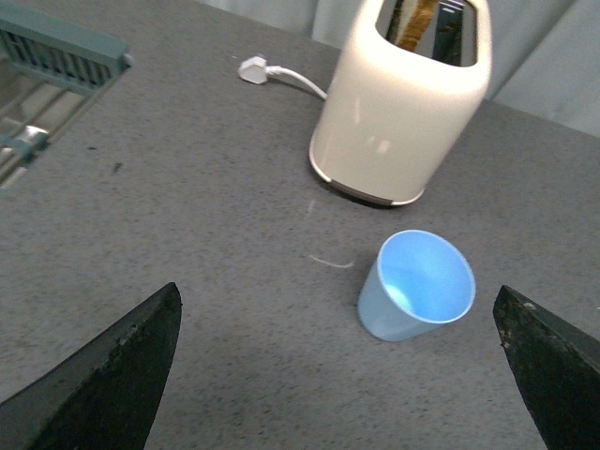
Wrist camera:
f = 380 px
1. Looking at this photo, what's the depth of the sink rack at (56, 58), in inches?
19.7 inches.
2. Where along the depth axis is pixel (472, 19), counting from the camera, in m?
0.365 metres.
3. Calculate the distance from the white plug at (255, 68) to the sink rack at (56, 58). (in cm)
27.1 centimetres.
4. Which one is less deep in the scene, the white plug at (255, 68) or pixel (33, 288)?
Pixel (33, 288).
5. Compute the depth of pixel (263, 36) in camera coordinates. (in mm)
575 millimetres.
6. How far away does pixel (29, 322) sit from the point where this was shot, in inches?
11.3 inches.
